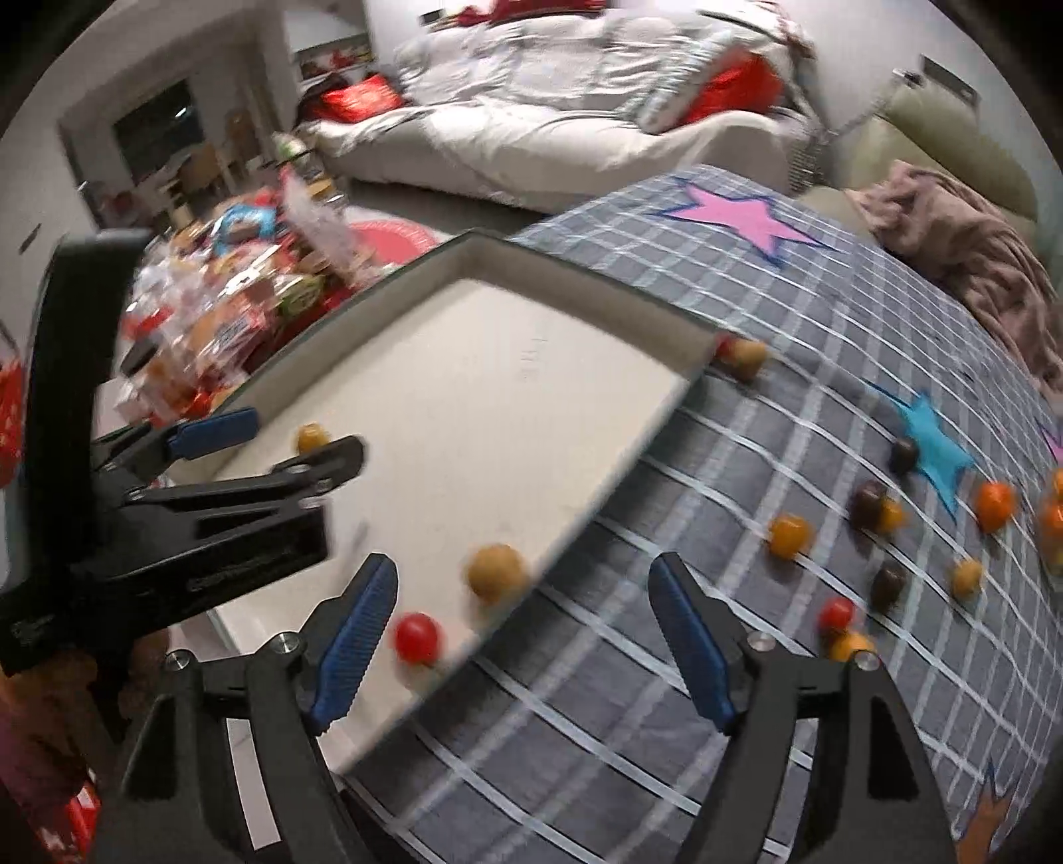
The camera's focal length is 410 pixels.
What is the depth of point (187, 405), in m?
0.46
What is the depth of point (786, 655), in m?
0.06
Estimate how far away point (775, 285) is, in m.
0.29
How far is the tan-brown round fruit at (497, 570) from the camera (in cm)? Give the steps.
Physical span ≈ 2.4 cm
Edge pixels: (468, 585), (522, 559)
Span in the image = √((522 - 468)² + (585 - 559)²) = 60 px
Distance from the camera = focal length × physical span / span in the image = 410 × 2.4 / 60 = 16.4 cm
